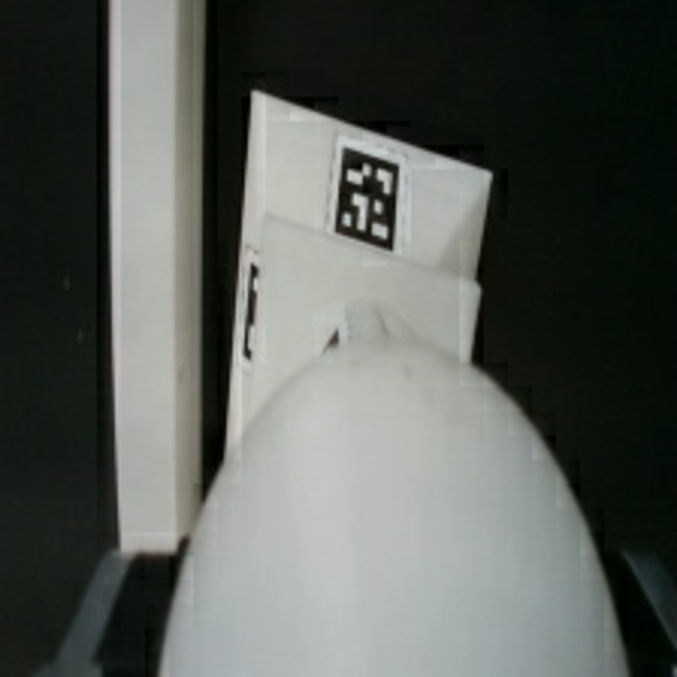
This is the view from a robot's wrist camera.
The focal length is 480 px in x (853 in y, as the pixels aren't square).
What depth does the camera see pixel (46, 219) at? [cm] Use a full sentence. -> Seen from the camera, pixel (46, 219) lies at a depth of 18.5 cm.
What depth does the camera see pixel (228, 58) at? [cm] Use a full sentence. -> Seen from the camera, pixel (228, 58) lies at a depth of 17.4 cm.
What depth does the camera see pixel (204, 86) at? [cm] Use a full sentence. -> Seen from the camera, pixel (204, 86) lies at a depth of 16.7 cm.
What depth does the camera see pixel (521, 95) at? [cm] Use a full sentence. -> Seen from the camera, pixel (521, 95) lies at a depth of 17.4 cm.
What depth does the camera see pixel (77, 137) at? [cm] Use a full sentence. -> Seen from the camera, pixel (77, 137) lies at a depth of 18.0 cm.
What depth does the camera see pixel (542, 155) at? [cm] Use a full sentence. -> Seen from the camera, pixel (542, 155) lies at a depth of 17.7 cm.
